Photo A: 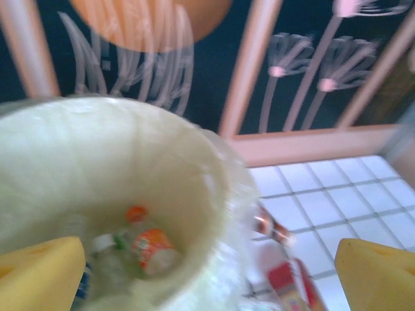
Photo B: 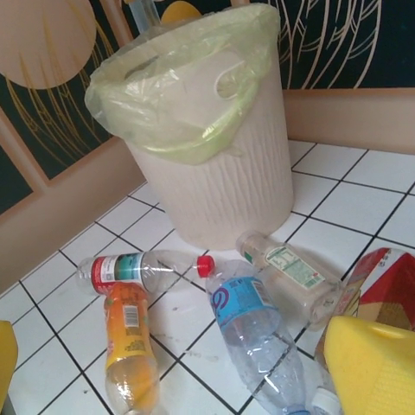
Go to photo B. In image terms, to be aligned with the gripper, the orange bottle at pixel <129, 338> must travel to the right.
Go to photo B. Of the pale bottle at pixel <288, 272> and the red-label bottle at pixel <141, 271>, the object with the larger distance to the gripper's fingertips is the red-label bottle.
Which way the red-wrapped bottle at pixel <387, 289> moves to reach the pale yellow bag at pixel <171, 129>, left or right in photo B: left.
